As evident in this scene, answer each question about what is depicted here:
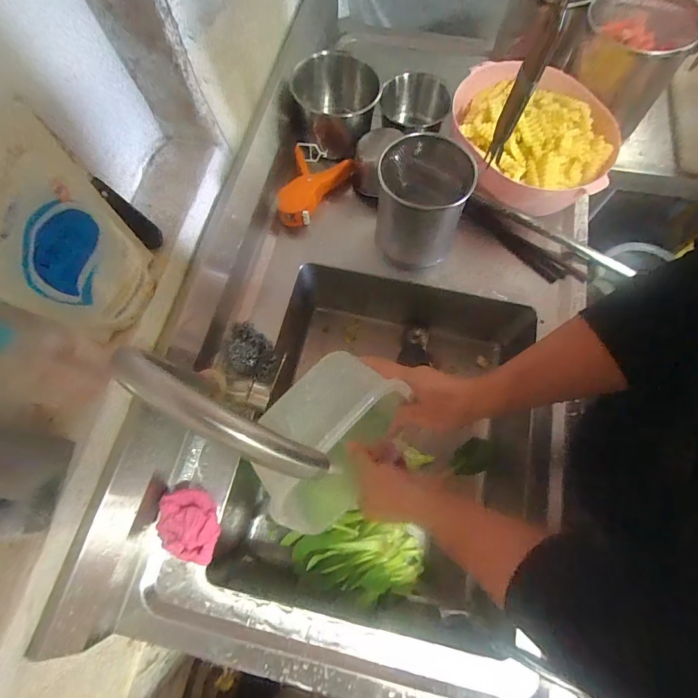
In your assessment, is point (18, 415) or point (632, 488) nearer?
point (632, 488)

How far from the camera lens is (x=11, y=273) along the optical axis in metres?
0.34

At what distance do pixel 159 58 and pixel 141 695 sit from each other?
96.4 centimetres

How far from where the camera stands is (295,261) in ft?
2.47

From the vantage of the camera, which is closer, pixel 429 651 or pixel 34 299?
pixel 34 299

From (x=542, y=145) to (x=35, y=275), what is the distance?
0.70m

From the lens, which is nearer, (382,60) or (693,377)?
(693,377)

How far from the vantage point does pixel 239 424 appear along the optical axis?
233 mm

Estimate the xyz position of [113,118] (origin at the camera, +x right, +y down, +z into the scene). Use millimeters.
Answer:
(-293, -286, 475)

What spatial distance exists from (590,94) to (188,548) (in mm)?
934

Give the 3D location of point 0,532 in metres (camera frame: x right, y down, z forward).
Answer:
(-0.331, 0.174, 0.363)

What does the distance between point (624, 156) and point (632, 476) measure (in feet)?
2.17

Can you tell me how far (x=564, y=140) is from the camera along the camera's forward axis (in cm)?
58.6

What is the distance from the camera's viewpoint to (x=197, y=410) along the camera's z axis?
22.6 cm

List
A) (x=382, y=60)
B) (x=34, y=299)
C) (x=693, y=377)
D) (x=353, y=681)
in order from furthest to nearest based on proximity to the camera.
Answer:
(x=382, y=60) → (x=353, y=681) → (x=34, y=299) → (x=693, y=377)

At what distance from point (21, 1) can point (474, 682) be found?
861 mm

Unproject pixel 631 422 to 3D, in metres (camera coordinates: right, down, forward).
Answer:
(0.257, 0.066, 0.346)

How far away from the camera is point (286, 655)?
0.46 meters

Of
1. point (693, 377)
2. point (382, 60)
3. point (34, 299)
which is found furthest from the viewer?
point (382, 60)

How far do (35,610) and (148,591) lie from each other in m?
0.12

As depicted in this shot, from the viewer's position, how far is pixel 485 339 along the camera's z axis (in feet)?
2.55

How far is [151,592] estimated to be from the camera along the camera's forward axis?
1.559 feet

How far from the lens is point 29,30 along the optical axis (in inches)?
14.42
